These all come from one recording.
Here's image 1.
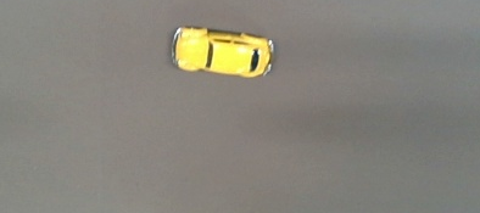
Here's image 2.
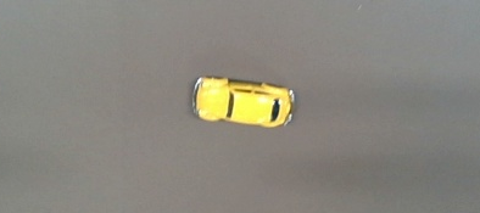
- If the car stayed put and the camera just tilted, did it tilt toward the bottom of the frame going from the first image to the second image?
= no
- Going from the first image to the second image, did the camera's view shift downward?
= no
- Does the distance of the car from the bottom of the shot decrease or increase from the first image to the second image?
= decrease
